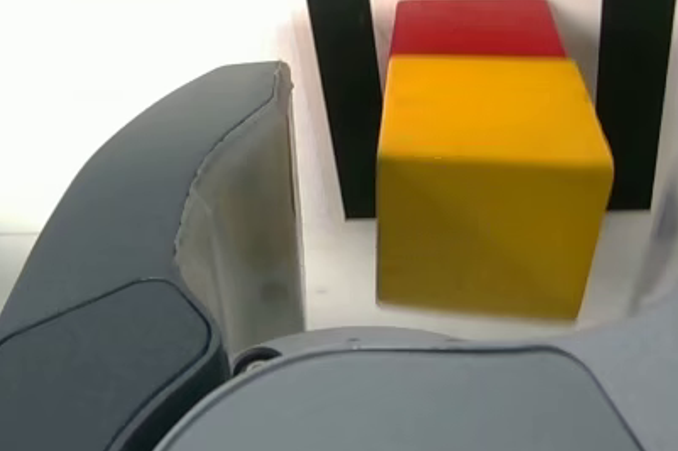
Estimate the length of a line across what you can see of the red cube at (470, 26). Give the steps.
True size ≈ 3.9 cm
Edge pixels: (395, 26), (557, 27)
Apparent size = √((557 - 395)² + (27 - 26)²) = 162 px
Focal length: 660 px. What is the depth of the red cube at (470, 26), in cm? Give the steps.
Depth = focal length · true size / apparent size = 660 · 3.9 / 162 = 15.9 cm
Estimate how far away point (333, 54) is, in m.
0.198
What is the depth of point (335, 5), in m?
0.189
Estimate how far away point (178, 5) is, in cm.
19.9
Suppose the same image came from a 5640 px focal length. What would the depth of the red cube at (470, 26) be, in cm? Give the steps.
Depth = focal length · true size / apparent size = 5640 · 3.9 / 162 = 135.8 cm
